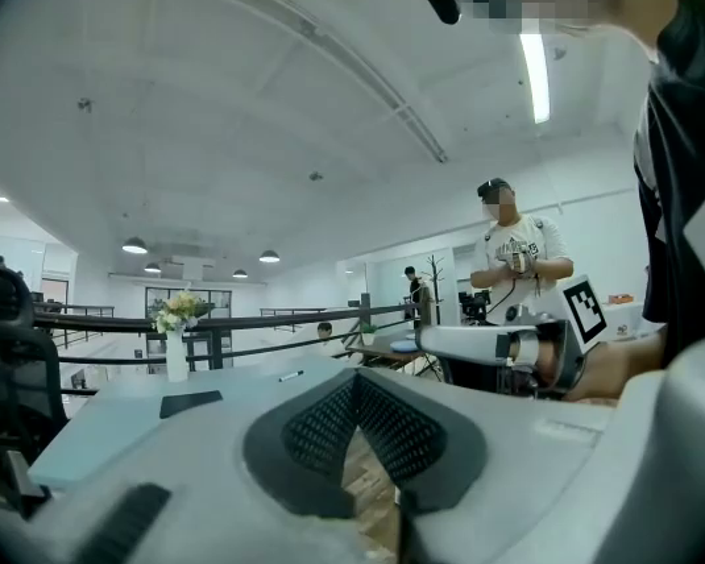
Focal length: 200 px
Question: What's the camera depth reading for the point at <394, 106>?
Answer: 1.99 meters

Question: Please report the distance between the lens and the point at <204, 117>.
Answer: 1.91 meters

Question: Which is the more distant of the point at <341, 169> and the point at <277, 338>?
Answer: The point at <277, 338>

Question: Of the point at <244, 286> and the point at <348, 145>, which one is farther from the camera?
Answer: The point at <244, 286>

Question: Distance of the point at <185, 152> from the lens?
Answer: 2.36 meters

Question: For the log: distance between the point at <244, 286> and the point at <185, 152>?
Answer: 4.92 meters

